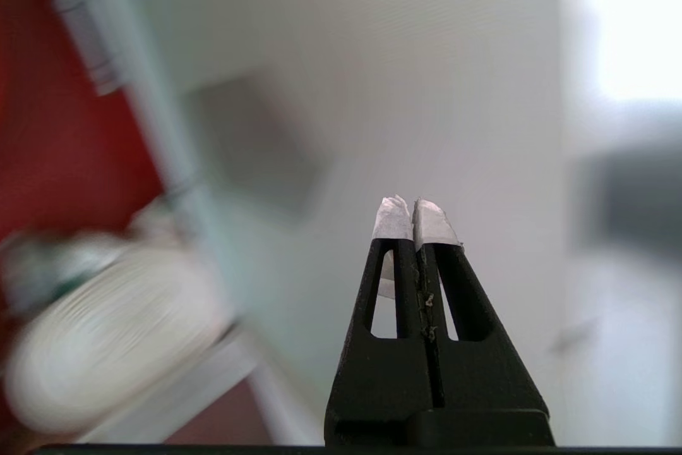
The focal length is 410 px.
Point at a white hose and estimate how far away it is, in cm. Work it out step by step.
Pixel: (115, 328)
Opposite edges: (75, 290), (143, 389)
Apparent size = √((143 - 75)² + (389 - 290)²) = 120 px
Real size ≈ 17.4 cm
Distance from the camera = focal length · real size / apparent size = 410 · 17.4 / 120 = 59.4 cm
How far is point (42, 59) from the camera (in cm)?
55.2
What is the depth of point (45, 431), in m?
0.569
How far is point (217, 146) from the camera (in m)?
0.521
